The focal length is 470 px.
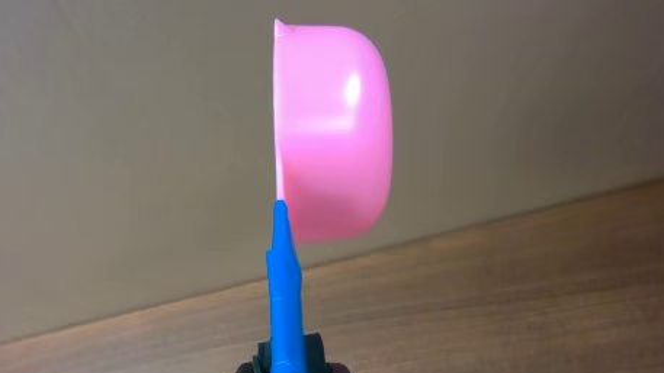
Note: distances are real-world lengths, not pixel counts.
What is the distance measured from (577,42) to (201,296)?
560 millimetres

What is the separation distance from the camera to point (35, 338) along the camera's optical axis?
70.8cm

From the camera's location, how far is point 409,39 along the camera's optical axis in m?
0.46

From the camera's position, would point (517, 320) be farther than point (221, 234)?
No

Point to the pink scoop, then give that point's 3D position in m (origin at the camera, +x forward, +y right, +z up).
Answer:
(337, 128), at (0.133, 0.001, 0.016)

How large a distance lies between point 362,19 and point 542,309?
36.3cm

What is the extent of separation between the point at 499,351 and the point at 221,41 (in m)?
0.43

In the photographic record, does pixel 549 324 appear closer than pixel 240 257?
Yes

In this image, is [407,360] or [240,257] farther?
[240,257]

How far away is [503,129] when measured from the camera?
54.0 cm

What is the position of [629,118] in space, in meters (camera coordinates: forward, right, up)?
(0.548, 0.327, 0.074)

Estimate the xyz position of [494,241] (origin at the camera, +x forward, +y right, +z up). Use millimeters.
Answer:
(609, 204, -71)

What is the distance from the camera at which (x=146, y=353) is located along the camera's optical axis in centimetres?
62.7

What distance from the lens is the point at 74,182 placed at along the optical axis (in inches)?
20.92

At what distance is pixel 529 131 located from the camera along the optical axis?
0.55 metres

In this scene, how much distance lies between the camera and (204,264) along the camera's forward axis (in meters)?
0.64

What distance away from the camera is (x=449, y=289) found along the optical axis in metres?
0.57

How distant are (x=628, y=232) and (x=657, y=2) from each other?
0.25 metres
